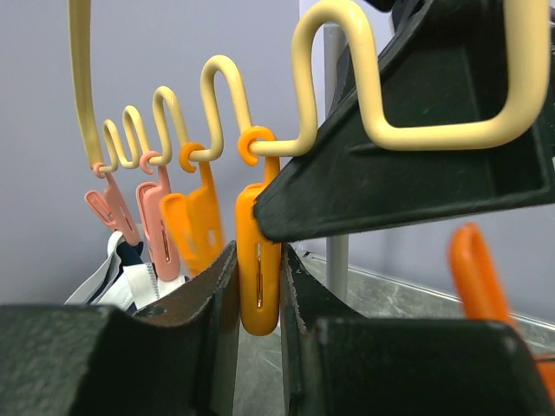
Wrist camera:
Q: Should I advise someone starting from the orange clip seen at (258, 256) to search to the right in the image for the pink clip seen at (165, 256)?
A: no
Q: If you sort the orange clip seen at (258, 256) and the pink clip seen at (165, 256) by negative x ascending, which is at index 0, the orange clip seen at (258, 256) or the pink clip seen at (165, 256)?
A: the orange clip
